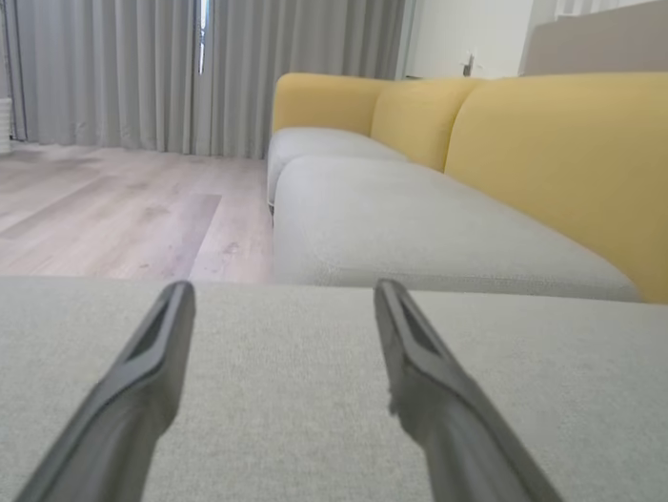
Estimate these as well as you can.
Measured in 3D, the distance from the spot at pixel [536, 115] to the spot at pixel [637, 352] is 3.0 ft.
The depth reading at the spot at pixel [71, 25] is 10.7 ft.
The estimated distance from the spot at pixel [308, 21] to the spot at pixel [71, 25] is 5.8 ft.
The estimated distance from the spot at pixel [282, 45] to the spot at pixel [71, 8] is 5.2 ft.
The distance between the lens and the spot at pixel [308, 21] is 11.4 ft.
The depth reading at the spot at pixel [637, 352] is 1.4 ft.
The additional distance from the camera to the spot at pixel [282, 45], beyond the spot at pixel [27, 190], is 4.6 ft.
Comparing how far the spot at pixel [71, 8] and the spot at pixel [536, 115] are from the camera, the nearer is the spot at pixel [536, 115].
